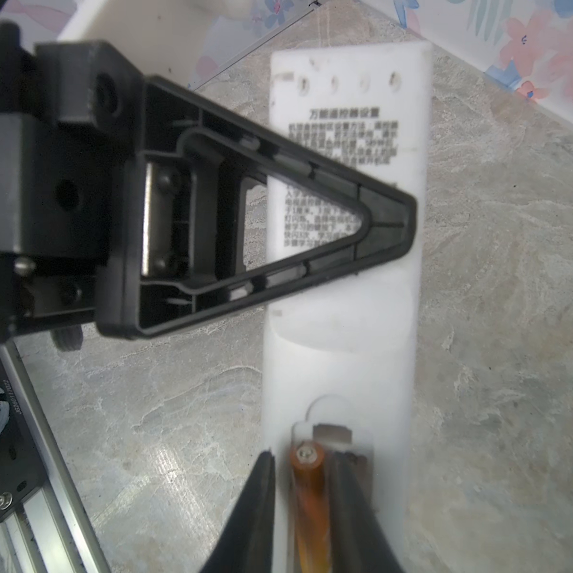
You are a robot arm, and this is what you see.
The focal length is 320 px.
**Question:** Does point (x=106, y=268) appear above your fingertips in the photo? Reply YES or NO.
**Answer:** YES

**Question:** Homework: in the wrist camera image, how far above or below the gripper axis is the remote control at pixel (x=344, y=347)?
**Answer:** Up 29 millimetres

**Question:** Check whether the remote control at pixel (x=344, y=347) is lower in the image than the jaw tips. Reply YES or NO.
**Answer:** NO

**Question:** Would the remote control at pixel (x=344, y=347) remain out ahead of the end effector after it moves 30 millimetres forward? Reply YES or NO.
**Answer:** NO

